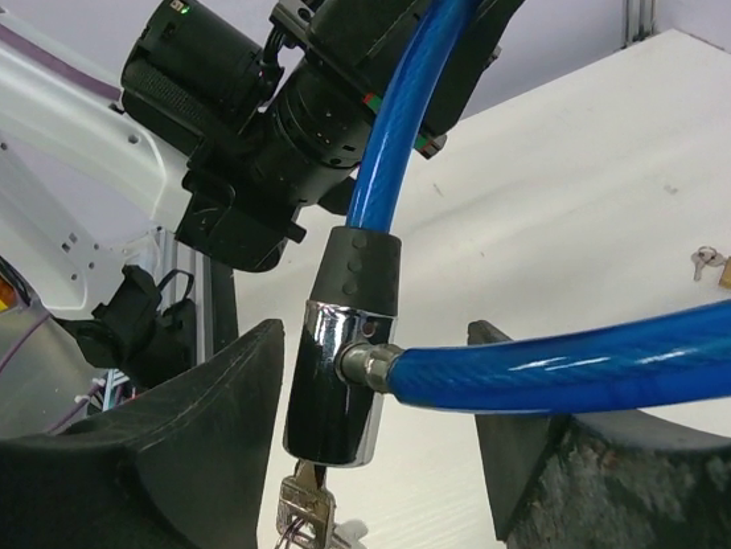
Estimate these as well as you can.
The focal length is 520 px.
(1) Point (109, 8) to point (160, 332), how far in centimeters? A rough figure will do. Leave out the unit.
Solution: 39
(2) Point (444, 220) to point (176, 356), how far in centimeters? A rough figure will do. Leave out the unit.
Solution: 34
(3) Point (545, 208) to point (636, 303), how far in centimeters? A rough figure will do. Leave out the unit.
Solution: 16
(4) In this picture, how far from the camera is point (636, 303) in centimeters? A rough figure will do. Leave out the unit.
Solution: 46
